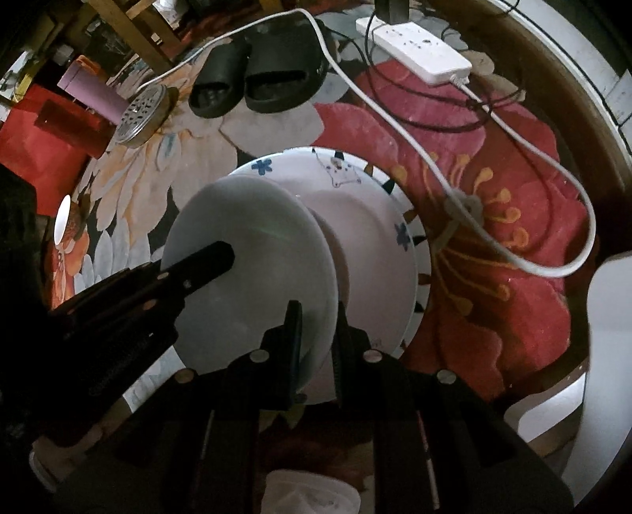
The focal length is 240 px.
Answer this for the image: the floral rug at 494,277 closer to the camera than the spot at 253,253? -> No.
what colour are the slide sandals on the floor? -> black
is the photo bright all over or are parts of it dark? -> parts of it are dark, especially around the lower edges and corners.
Compute the depth of the blue-flowered plate at 379,206 in camera coordinates. -> About 6.2 in.
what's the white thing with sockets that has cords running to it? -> a power strip
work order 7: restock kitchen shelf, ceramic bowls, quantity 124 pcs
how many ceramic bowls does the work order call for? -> the work order calls for 124 pcs.
Find the depth of the spot at pixel 376,194. -> About 6.1 in.
